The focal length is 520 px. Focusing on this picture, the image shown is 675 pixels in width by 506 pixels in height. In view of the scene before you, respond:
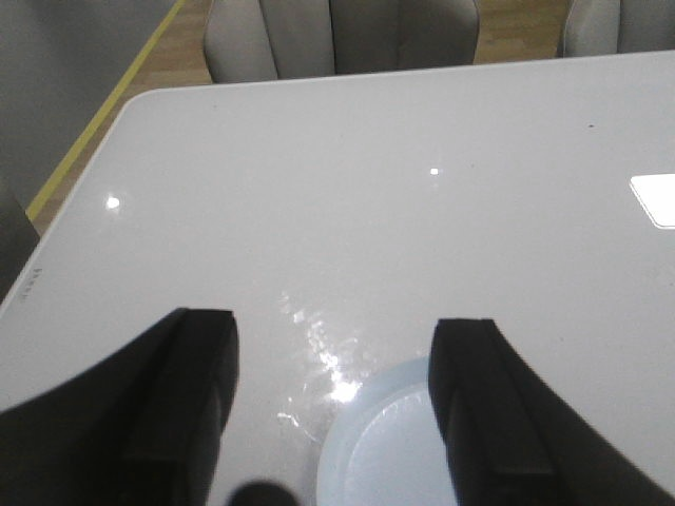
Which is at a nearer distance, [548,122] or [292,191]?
[292,191]

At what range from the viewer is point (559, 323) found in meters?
0.425

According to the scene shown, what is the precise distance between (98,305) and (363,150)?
13.37 inches

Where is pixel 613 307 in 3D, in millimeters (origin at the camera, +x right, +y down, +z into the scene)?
(227, 64, 431)

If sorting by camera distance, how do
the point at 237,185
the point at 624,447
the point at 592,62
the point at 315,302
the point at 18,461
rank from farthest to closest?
the point at 592,62 → the point at 237,185 → the point at 315,302 → the point at 624,447 → the point at 18,461

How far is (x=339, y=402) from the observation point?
39.2cm

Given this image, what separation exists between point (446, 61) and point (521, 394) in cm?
95.2

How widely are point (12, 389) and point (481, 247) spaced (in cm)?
42.6

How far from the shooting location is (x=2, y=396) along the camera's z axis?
0.423 meters

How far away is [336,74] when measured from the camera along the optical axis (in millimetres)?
1076

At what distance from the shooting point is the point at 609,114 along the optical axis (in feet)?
2.103

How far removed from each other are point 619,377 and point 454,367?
355 mm

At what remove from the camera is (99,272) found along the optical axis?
51.9 cm

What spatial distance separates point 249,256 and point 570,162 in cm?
36.6

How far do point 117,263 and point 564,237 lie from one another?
441 mm

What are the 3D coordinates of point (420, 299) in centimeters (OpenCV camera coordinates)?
(7.2, 6.2, 45.6)

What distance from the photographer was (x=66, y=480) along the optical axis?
6.6 cm

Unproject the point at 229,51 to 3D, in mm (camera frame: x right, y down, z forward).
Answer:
(-194, -318, 925)

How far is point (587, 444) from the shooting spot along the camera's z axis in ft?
0.249

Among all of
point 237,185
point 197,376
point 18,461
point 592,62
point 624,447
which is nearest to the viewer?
point 18,461

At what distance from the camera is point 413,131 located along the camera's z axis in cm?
65.6

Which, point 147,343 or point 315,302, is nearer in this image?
point 147,343

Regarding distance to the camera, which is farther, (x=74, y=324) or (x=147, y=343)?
(x=74, y=324)
